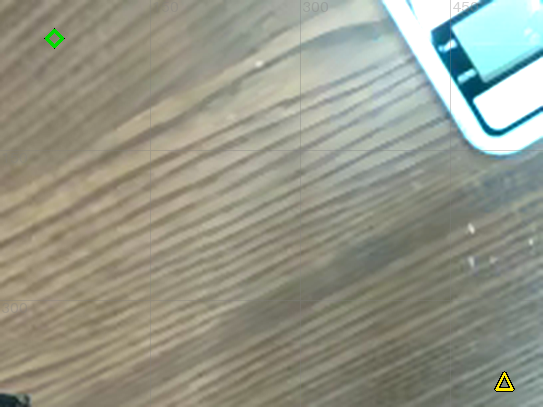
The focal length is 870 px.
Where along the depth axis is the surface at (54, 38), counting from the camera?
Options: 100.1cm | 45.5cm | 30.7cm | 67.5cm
30.7cm
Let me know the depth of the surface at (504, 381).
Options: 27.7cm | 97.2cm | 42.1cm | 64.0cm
27.7cm
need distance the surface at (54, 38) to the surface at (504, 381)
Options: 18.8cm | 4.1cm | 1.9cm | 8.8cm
18.8cm
